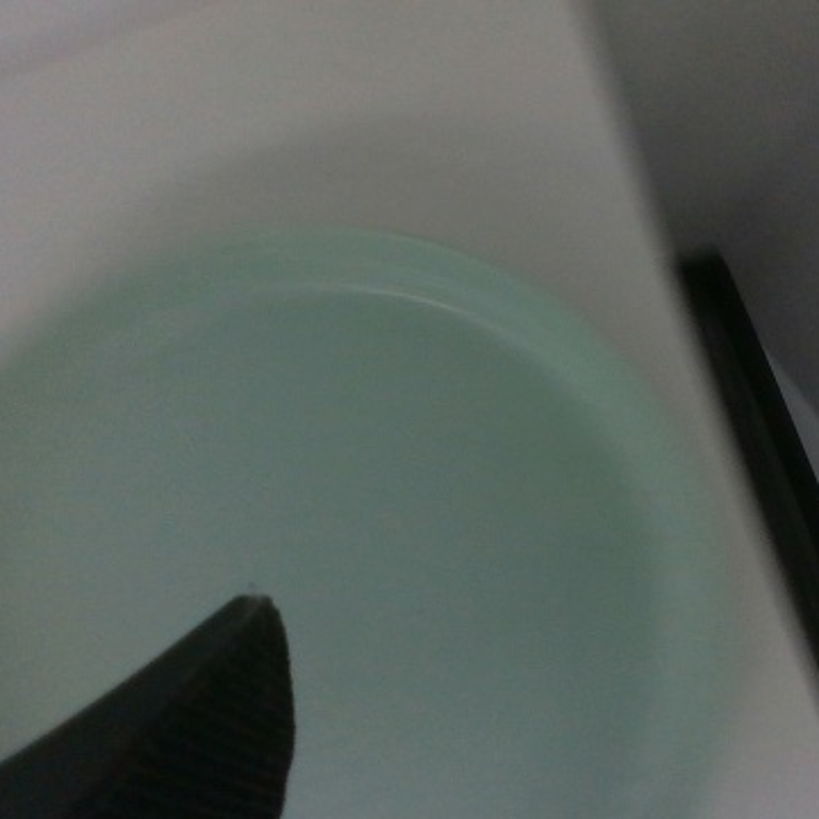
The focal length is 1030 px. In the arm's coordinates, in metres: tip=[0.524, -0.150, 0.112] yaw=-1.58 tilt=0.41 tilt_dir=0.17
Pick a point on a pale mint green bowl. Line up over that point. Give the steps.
Pale mint green bowl: at (317, 422)
Spot straight below the gripper: (610, 570)
Gap right in the image ≈ -0.069 m
Gap up in the image ≈ 0.033 m
Image right, in the arm's axes = (cos(yaw), sin(yaw)) = (cos(-1.58), sin(-1.58)) = (-0.009, -1.000)
Image up, in the arm's axes = (-sin(yaw), cos(yaw)) = (1.000, -0.009)
Move = gap right × image right + gap up × image up = -0.069 × (-0.009, -1.000) + 0.033 × (1.000, -0.009) = (0.034, 0.069) m
Goal = tip + move = (0.524, -0.150) + (0.034, 0.069) = (0.558, -0.081) m
Length of the move = √(0.034² + 0.069²) = 0.077 m
Lined up before moving (within 0.02 m)? 0.077 ≥ 0.02, so no
